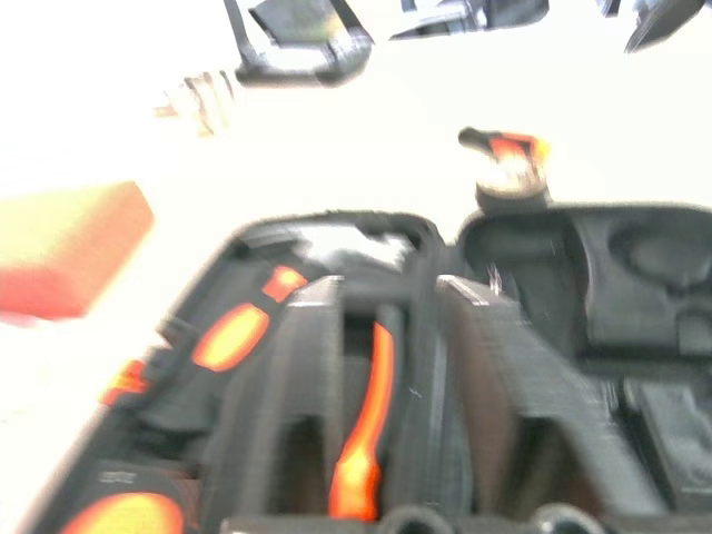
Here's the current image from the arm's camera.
Prompt: Is the surface at 600,114 nearer the camera than the surface at 646,151, or is it the reverse?
Response: surface at 646,151

Prompt: Which is farther from the spot the photo was taken from, the surface at 583,300 or the surface at 268,293?
Response: surface at 268,293

Prompt: Is the surface at 405,356 further back in the scene than the surface at 279,244? Return a boolean.
Response: False

Prompt: Need depth of the surface at 131,378 from the camera. Answer in cm. Number only.
Response: 21.1

Prompt: From the surface at 646,151, how far is the surface at 405,356, in cm? Number only.
Response: 27.7

